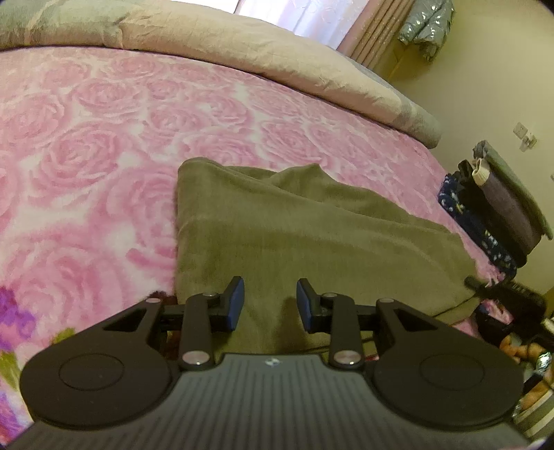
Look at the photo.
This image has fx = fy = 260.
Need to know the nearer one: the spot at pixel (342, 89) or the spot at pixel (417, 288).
spot at pixel (417, 288)
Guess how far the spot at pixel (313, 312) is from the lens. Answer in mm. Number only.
101
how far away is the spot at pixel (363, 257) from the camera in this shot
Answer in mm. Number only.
233
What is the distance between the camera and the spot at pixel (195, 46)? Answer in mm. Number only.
457
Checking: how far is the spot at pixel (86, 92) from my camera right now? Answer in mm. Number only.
265
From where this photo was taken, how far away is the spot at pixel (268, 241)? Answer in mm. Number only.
192
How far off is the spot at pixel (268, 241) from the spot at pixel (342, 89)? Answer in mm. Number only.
632
